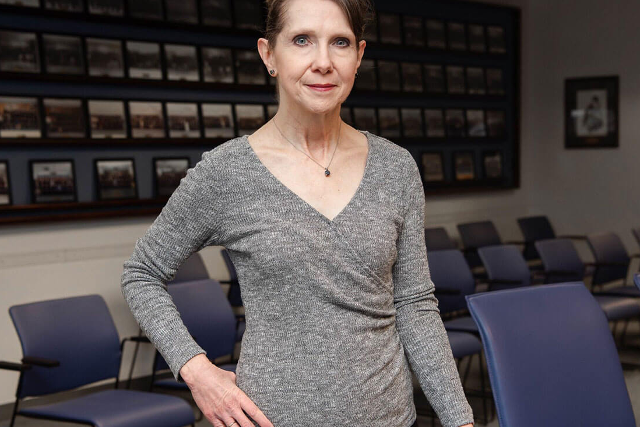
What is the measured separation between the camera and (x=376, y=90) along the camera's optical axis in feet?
24.7

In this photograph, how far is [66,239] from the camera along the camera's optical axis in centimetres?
548

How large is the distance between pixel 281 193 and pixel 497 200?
7.49 metres

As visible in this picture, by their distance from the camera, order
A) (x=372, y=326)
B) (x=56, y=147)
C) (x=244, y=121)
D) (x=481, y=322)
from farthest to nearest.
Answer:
1. (x=244, y=121)
2. (x=56, y=147)
3. (x=481, y=322)
4. (x=372, y=326)

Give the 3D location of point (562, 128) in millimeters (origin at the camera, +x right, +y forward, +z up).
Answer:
(2308, 9094, 810)

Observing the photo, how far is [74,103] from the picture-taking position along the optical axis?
5.54 meters

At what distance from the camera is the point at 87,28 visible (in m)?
5.60

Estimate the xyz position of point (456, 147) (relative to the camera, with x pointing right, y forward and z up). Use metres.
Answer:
(1.20, 8.38, 0.58)

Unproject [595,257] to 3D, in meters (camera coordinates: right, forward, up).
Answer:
(2.00, 6.90, -0.32)

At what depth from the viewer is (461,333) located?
5.07m

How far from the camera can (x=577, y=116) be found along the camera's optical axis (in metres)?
8.97

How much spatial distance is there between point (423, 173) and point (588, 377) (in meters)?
5.72

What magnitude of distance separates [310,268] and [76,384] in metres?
2.73

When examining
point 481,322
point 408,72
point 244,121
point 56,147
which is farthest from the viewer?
point 408,72

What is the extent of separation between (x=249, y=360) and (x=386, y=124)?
6247mm

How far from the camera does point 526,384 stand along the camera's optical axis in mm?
2132

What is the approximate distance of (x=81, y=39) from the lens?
18.2ft

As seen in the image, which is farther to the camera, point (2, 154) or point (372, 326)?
point (2, 154)

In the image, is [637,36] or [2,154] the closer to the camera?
[2,154]

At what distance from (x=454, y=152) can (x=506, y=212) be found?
102 cm

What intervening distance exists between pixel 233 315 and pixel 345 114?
120 inches

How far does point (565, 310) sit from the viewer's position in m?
2.31

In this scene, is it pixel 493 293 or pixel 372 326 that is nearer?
pixel 372 326
